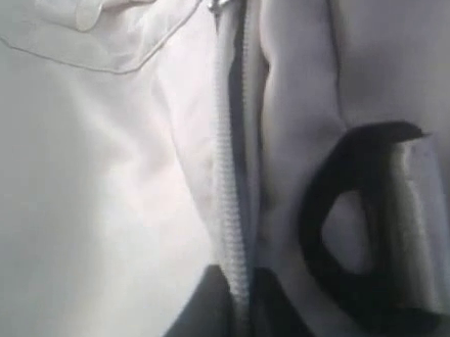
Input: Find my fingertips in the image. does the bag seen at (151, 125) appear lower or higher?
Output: In the image, the bag seen at (151, 125) appears higher than the fingertips.
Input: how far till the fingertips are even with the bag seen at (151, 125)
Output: About 162 millimeters.
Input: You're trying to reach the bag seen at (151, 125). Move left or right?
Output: From what I can see, left.
